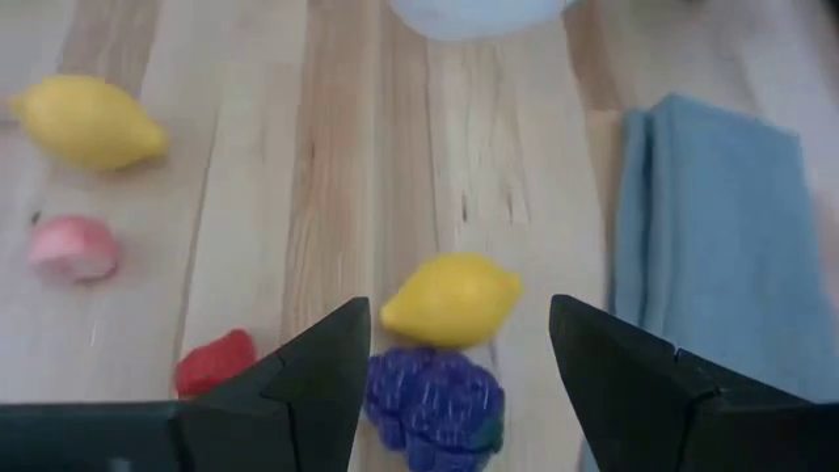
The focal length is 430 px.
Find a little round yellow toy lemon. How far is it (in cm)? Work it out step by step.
Position in the image: (450, 307)
Edges: (423, 341), (484, 256)
Size in pixels = √((484 - 423)² + (341 - 256)²) = 105 px
True size ≈ 4.6 cm
Depth = focal length × true size / size in pixels = 430 × 4.6 / 105 = 18.8 cm
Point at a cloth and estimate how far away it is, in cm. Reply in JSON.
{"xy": [717, 283], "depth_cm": 21.5}
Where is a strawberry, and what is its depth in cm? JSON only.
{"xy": [216, 361], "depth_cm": 17.0}
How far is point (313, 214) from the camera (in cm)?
22.5
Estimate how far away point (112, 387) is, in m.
0.185
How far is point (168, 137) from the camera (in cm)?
23.1
